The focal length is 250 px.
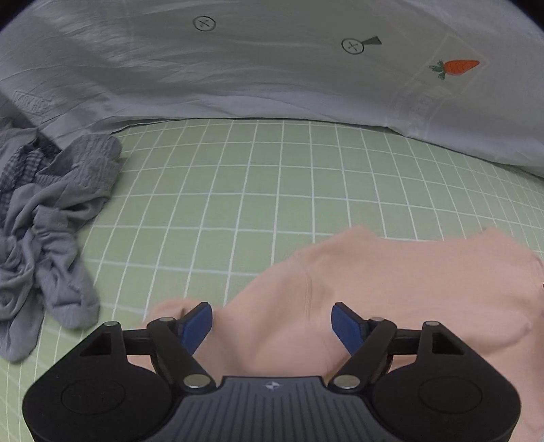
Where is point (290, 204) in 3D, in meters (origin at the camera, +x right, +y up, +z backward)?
(0.021, 0.048, -0.267)

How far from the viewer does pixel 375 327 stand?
93mm

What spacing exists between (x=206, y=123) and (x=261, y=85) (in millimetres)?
103

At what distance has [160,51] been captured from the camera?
256mm

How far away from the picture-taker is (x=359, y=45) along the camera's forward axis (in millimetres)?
223

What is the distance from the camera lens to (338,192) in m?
0.27

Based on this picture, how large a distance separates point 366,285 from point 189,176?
237 mm

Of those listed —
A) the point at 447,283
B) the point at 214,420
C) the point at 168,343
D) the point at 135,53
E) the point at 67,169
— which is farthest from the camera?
the point at 67,169

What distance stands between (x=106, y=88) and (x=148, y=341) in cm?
45.6

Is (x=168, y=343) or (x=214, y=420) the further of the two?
(x=168, y=343)

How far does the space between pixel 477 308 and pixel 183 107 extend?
485 mm

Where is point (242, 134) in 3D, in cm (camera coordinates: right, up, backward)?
(-4.0, 16.1, -33.0)

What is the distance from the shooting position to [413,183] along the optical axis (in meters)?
0.28

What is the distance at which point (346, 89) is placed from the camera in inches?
11.62

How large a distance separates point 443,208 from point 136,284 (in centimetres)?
36.3

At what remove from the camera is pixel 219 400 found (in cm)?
5.3

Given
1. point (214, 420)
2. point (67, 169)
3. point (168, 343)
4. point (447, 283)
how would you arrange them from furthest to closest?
point (67, 169) → point (447, 283) → point (168, 343) → point (214, 420)

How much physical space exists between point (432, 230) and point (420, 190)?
2.40 inches

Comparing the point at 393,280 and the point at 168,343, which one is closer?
the point at 168,343

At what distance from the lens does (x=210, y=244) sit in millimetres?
247

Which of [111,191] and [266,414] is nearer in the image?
[266,414]

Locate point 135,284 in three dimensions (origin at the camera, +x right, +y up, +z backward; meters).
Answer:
(-0.137, -0.036, -0.229)

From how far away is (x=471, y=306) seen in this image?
198mm
